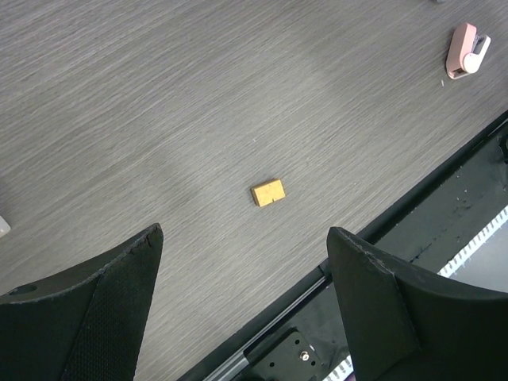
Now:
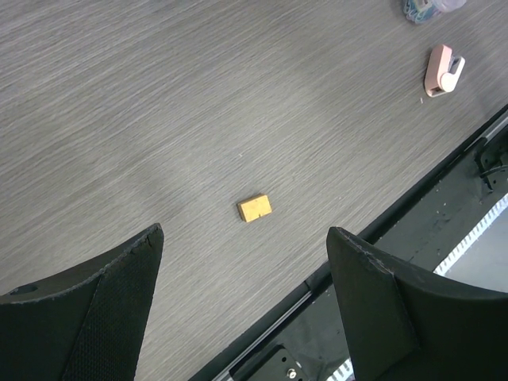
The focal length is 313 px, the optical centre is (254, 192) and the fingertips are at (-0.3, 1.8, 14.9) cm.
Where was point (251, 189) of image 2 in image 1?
[265, 174]
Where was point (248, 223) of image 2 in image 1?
[262, 207]
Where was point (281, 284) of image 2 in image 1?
[294, 268]
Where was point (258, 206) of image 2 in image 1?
[271, 191]
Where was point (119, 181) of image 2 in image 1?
[136, 165]
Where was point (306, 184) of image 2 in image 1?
[321, 169]
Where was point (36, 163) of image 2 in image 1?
[59, 148]
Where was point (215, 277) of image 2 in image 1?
[229, 260]
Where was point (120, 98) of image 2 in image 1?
[136, 85]
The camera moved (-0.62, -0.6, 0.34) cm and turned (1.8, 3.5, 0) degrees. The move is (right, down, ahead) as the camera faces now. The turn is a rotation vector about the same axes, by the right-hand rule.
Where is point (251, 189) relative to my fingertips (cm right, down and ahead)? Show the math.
In image 1: (265, 174)
Lens distortion: small
With the camera's turn undone = (265, 174) rotated by (-1.8, -3.5, 0) degrees = (246, 184)
Shift in x = 246 - 251 = -5 px, too small to triangulate
Depth ≈ 35.5 cm
Right of the camera = (x - centre x) × depth / focal length = (251 - 254) × 35.5 / 313 = -0.3 cm
Down from the camera = (y - centre y) × depth / focal length = (189 - 192) × 35.5 / 313 = -0.3 cm
From the fingertips = (right, down, depth) - fingertips = (-0.3, -0.3, 35.5) - (-0.3, 1.8, 14.9) = (0.0, -2.1, 20.6) cm
Is that point where the fingertips would close? no
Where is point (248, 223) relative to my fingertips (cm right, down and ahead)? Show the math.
In image 1: (262, 207)
Lens distortion: small
With the camera's turn undone = (262, 207) rotated by (-1.8, -3.5, 0) degrees = (243, 217)
Shift in y = 217 - 223 = -6 px, too small to triangulate
Depth ≈ 35.6 cm
Right of the camera = (x - centre x) × depth / focal length = (248 - 254) × 35.6 / 313 = -0.7 cm
Down from the camera = (y - centre y) × depth / focal length = (223 - 192) × 35.6 / 313 = 3.5 cm
From the fingertips = (right, down, depth) - fingertips = (-0.7, 3.5, 35.6) - (-0.3, 1.8, 14.9) = (-0.4, 1.7, 20.7) cm
Is that point where the fingertips would close? no
